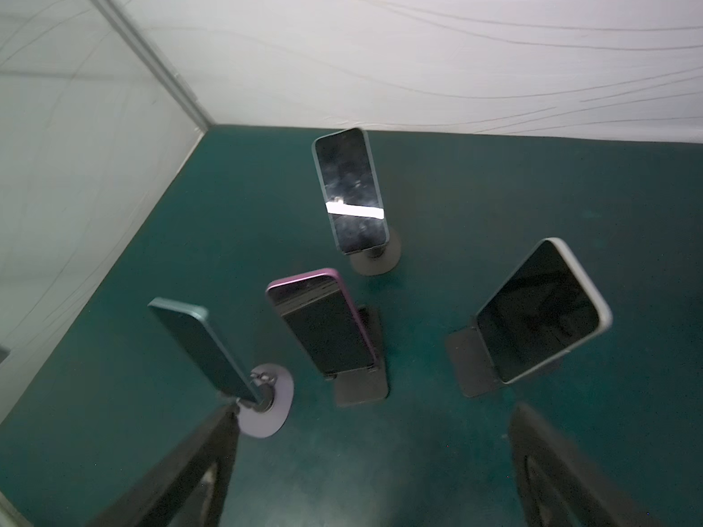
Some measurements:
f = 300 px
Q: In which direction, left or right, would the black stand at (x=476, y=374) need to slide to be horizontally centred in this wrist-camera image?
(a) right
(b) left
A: b
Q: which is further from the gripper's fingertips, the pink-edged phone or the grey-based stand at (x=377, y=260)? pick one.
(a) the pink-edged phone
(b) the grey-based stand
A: b
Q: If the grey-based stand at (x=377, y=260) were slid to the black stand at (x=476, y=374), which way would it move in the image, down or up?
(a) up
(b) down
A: b
